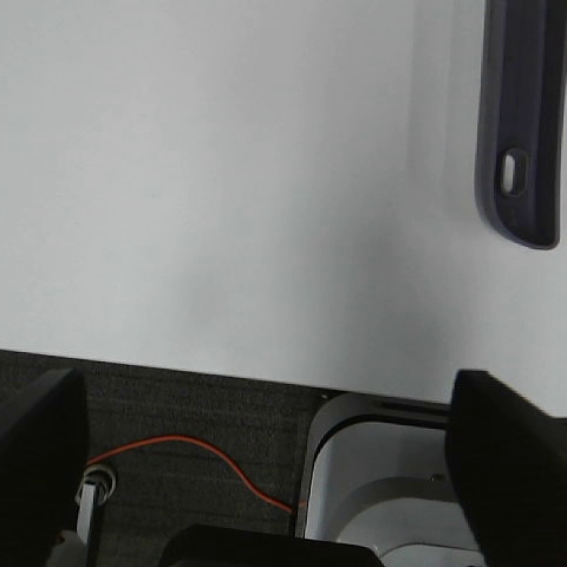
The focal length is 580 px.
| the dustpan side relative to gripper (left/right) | right |
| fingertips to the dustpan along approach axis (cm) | 17 |
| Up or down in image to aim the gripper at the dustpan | up |
